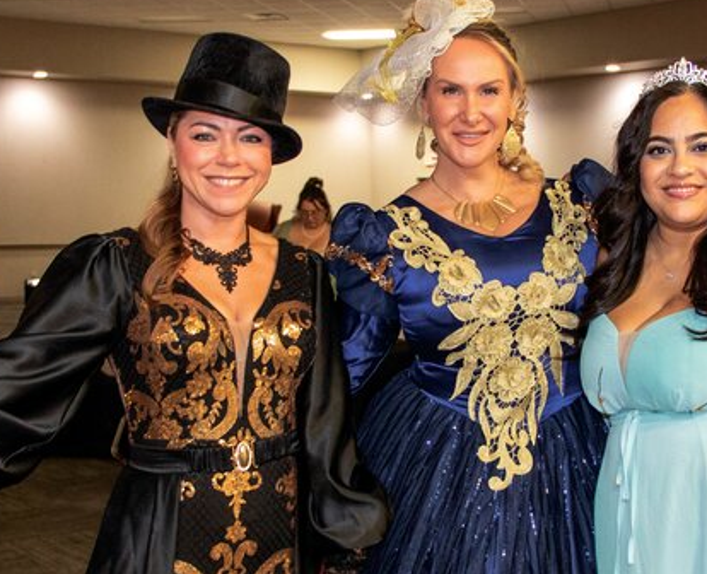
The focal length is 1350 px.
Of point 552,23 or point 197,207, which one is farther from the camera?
point 552,23

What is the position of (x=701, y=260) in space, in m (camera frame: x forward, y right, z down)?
(2.29, 0.59, -0.04)

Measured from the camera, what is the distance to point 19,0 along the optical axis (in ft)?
52.6

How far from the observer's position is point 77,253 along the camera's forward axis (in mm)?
2243

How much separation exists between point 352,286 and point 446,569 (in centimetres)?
55

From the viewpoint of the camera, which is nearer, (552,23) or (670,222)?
(670,222)

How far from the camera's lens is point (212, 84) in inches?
87.1

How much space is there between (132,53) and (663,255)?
55.1 ft

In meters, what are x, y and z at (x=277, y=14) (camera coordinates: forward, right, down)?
(16.71, -0.94, -3.36)

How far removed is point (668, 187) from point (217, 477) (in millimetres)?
905

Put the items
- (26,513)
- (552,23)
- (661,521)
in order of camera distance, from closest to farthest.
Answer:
(661,521) < (26,513) < (552,23)

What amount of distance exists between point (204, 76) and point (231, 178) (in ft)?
0.57

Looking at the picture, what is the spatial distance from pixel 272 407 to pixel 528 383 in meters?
0.49

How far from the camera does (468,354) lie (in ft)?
8.23

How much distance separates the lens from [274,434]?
230 centimetres

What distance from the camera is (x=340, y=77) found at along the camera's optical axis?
66.7 feet

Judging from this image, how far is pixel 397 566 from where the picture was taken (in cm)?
243

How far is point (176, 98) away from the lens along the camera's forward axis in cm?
225

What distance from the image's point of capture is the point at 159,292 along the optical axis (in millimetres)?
2231

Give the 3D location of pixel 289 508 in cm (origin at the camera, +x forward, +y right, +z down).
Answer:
(233, -11, 38)

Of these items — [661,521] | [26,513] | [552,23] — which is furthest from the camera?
[552,23]

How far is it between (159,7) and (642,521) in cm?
1483
